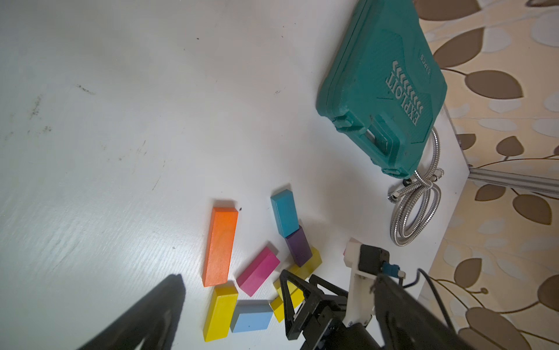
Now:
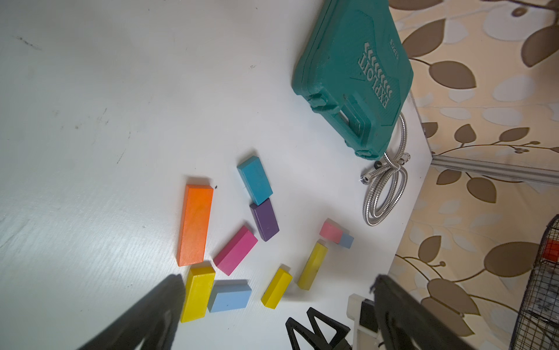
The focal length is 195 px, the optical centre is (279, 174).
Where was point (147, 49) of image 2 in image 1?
[181, 85]
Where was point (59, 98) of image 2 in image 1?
[107, 135]
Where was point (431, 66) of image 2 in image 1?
[467, 76]
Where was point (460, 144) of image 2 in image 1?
[504, 157]
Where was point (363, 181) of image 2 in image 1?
[391, 199]
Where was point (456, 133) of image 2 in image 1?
[498, 145]
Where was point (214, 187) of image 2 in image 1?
[239, 209]
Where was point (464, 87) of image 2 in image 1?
[508, 97]
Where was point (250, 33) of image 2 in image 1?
[275, 60]
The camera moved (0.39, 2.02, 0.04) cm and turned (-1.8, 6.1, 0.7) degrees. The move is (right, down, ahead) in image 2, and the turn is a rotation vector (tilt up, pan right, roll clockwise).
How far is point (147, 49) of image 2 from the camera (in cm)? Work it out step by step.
Match in image 1: (181, 85)
Lens distortion: small, but non-square pixels can throw off triangulation
Depth by eye: about 17.9 cm
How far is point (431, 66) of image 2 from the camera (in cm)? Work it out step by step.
Match in image 1: (467, 76)
Lens distortion: small, but non-square pixels can throw off triangulation
Depth by eye: about 47.1 cm
